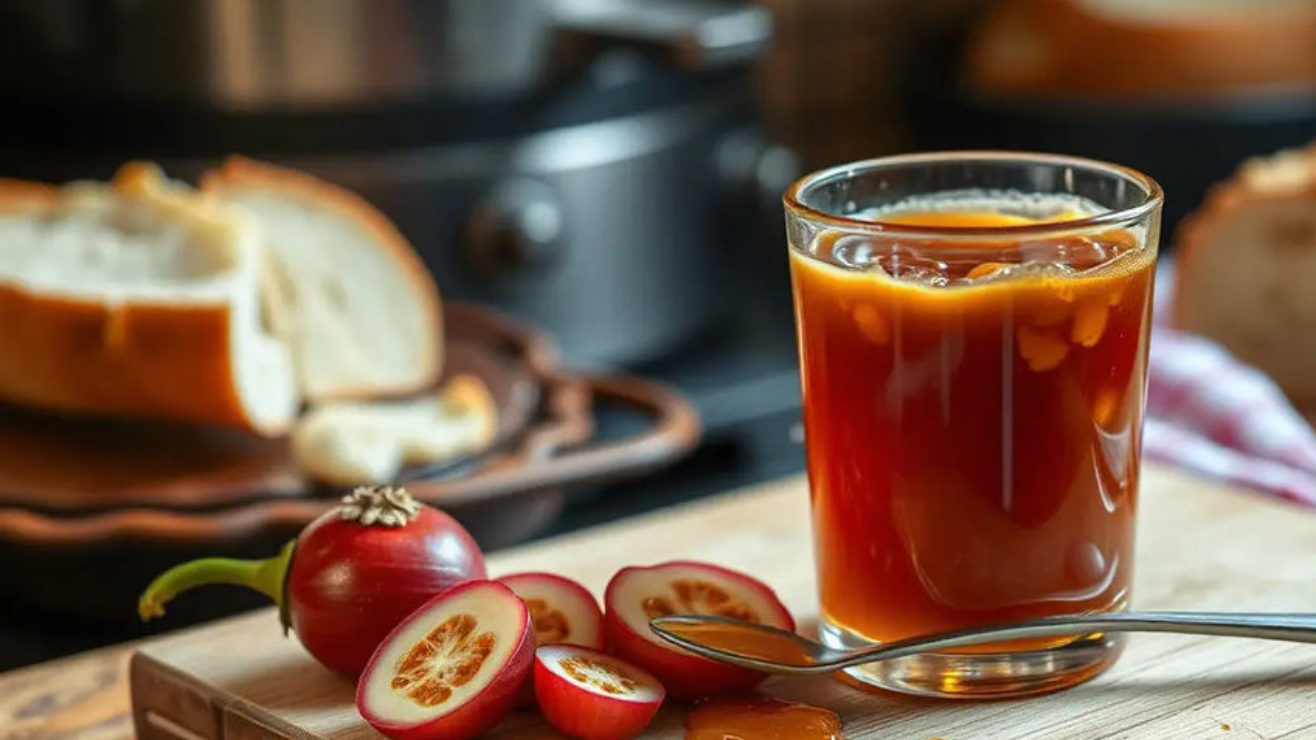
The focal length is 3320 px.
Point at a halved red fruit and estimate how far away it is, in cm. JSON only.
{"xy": [685, 599], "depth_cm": 58.7}
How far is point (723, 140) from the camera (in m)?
0.895
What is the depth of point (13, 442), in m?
0.740
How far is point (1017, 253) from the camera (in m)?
0.549
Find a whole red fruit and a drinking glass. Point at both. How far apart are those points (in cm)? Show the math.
Whole red fruit: pixel (346, 574), depth ~ 57.1 cm
Drinking glass: pixel (973, 404), depth ~ 56.1 cm
Difference in the image plane ~ 11.1 cm
Depth difference = 57.1 - 56.1 = 1.0 cm
Distance = sqrt(difference in the image plane**2 + depth difference**2) = sqrt(11.1**2 + 1.0**2) = 11.1 cm
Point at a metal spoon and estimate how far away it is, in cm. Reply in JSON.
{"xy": [1259, 627], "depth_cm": 57.5}
